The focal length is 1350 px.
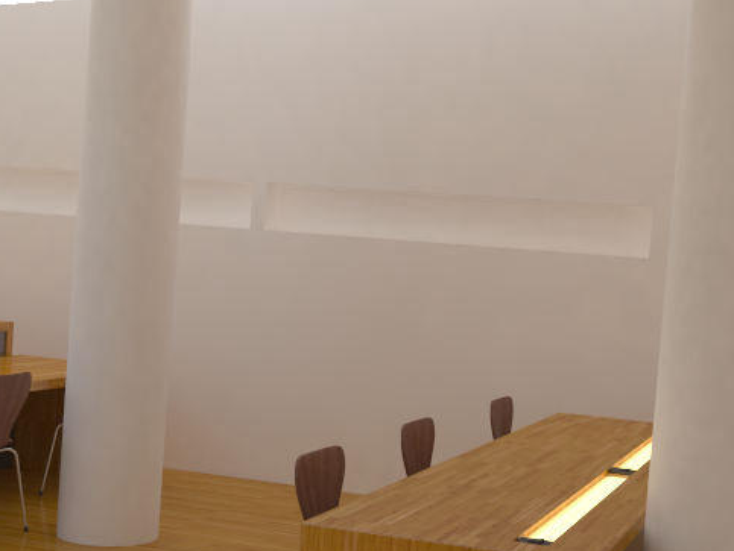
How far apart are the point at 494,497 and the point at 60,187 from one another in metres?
4.87

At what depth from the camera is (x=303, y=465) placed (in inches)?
156

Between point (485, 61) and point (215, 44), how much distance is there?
1.56 metres

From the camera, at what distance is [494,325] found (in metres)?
6.99

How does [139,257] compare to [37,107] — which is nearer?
[139,257]

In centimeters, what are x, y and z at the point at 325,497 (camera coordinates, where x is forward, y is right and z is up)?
(413, -13, -68)

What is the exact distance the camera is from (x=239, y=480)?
7405 mm

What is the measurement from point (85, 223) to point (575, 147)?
2.57m

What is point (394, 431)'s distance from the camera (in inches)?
283

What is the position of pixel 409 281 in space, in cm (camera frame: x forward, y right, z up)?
(716, 23, -3)

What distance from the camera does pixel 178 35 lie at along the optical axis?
5.68 meters

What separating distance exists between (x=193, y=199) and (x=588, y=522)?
15.1 feet

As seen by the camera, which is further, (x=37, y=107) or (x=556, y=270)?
(x=37, y=107)

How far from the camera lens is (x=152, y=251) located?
18.5ft

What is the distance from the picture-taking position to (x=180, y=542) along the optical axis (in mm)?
5786

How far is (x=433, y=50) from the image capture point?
23.4ft

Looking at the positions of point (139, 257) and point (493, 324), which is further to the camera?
point (493, 324)

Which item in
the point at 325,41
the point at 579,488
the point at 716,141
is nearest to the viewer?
the point at 716,141

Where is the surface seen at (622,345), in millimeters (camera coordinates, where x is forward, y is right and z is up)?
(6766, 1294, -354)

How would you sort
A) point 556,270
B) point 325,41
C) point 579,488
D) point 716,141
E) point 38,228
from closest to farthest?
point 716,141 < point 579,488 < point 556,270 < point 325,41 < point 38,228

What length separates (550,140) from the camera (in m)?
6.91

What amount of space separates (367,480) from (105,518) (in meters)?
1.94

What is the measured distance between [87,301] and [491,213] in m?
2.46
